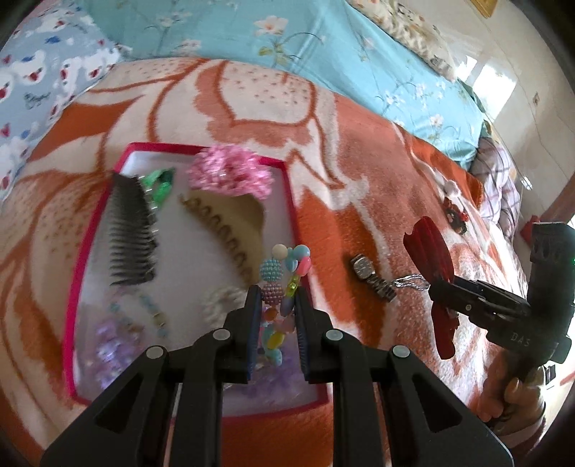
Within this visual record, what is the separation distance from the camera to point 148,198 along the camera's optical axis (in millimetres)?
197

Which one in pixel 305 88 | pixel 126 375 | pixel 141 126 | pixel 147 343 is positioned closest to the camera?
pixel 126 375

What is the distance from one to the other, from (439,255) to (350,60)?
48.7 cm

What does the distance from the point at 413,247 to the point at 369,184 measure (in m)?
0.27

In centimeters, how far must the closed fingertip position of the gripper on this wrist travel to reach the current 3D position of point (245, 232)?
8.8

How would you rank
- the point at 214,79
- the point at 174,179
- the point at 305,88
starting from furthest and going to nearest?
the point at 305,88 > the point at 214,79 > the point at 174,179

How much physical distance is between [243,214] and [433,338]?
0.29m

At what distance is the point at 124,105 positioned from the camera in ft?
0.88

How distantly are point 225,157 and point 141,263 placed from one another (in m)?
0.15

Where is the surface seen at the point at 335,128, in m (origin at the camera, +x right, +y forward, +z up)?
(0.126, 0.427, 0.228)

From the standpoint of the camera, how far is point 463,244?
1.225 feet

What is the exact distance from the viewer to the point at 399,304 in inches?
9.89

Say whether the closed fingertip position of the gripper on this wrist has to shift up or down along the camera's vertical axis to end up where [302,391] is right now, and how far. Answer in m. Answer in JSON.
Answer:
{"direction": "down", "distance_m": 0.097}

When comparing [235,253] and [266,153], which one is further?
[266,153]

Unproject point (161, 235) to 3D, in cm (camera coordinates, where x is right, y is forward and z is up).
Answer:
(-11.5, 20.1, -0.1)

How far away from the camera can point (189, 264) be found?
19.7 centimetres

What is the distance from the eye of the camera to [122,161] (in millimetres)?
206

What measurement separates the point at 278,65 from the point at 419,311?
0.54 m

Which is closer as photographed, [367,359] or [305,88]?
[367,359]

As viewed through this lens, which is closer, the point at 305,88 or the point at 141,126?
the point at 141,126

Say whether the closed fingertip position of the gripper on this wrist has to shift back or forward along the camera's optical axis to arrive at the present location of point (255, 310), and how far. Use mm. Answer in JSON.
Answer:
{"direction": "back", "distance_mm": 33}

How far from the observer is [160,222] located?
0.21 meters

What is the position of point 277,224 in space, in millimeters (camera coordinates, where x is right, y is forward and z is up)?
(1, 253, 11)

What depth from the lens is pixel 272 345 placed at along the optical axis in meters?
0.11

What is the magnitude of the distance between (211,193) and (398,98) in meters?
0.59

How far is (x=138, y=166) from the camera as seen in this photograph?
227mm

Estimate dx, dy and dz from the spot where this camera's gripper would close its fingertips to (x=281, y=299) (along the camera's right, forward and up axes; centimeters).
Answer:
(0.3, -1.6, 0.0)
